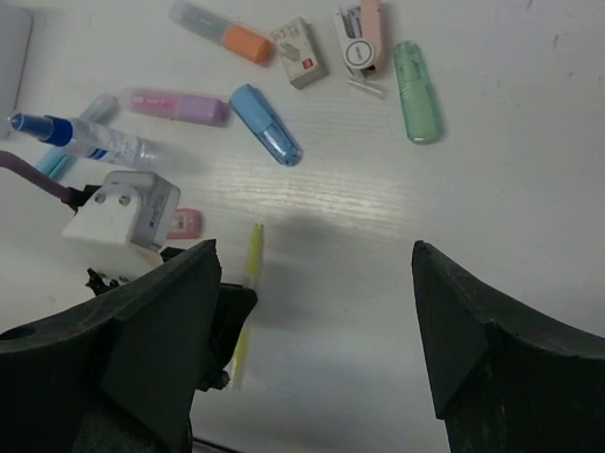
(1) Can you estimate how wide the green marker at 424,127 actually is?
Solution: 2.6 cm
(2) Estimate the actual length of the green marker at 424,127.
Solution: 8.7 cm
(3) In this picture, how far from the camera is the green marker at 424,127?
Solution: 35.9 cm
